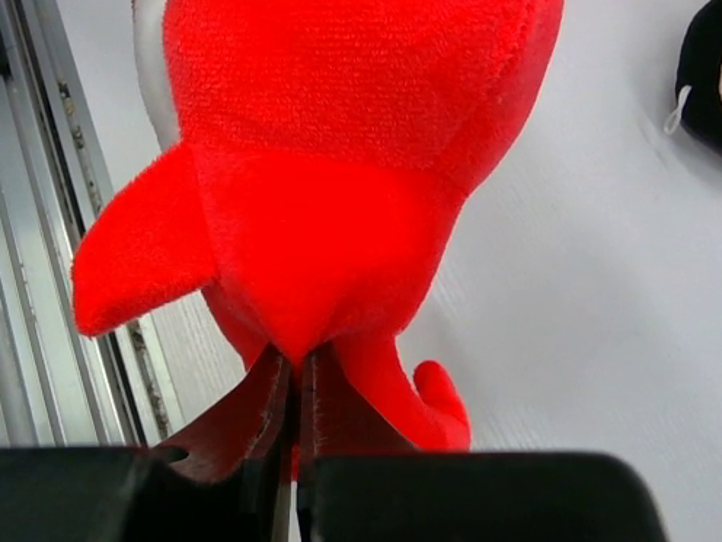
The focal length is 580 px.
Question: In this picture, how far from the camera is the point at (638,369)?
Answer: approximately 36.6 centimeters

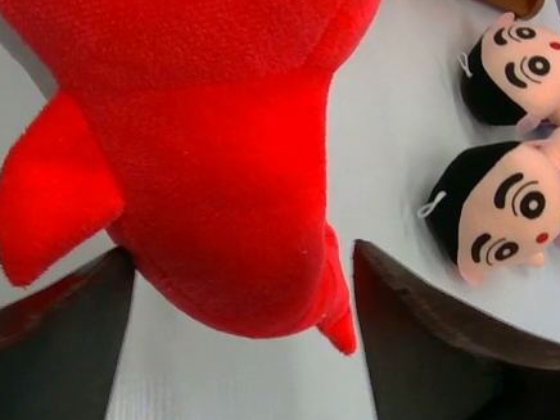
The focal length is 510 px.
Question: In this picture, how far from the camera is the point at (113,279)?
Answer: approximately 12.7 centimeters

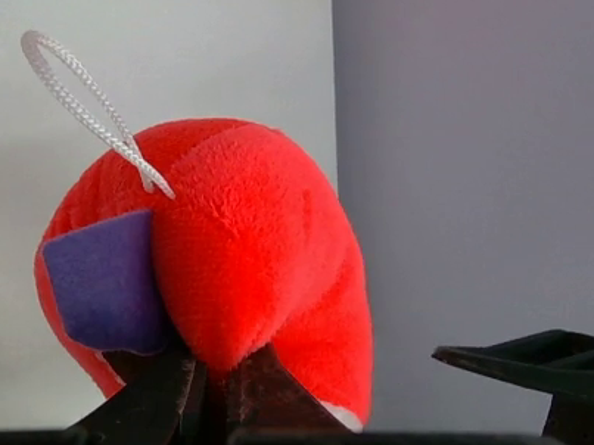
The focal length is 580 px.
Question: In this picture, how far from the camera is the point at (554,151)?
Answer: approximately 60.9 centimeters

